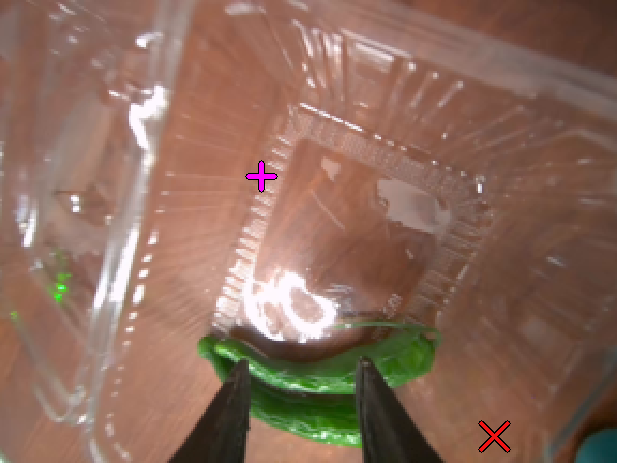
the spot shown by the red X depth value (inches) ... 4.8
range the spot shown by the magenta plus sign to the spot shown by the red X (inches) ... 6.2
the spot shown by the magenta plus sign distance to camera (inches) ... 4.8
